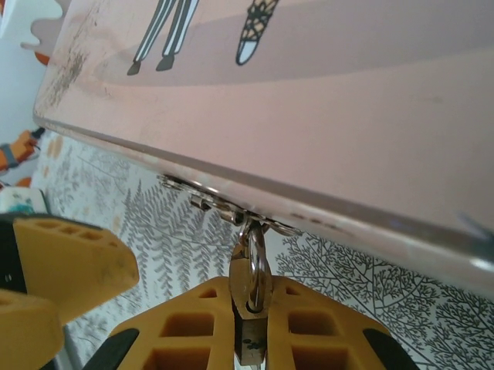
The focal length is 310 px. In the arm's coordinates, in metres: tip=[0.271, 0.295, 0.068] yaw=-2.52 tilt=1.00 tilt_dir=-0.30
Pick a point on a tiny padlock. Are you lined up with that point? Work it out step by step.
Tiny padlock: pixel (251, 281)
Spot straight below the gripper: (334, 286)
Offset right in the picture ≈ 0.012 m (as if seen from straight overhead; perspective puts the point's pixel left of the landing spot)
Offset up in the picture ≈ 0.005 m
Picture right, in the arm's axes = (cos(yaw), sin(yaw)) = (cos(-2.52), sin(-2.52)) = (-0.813, -0.582)
Picture up, in the arm's axes = (-sin(yaw), cos(yaw)) = (0.582, -0.813)
Move = offset right · picture right + offset up · picture up = 0.012 · (-0.813, -0.582) + 0.005 · (0.582, -0.813) = (-0.007, -0.011) m
Goal = tip + move = (0.271, 0.295) + (-0.007, -0.011) = (0.264, 0.284) m
Length of the move = √((-0.007)² + (-0.011)²) = 0.013 m
Lined up (within 0.02 m)? 0.013 < 0.02, so yes
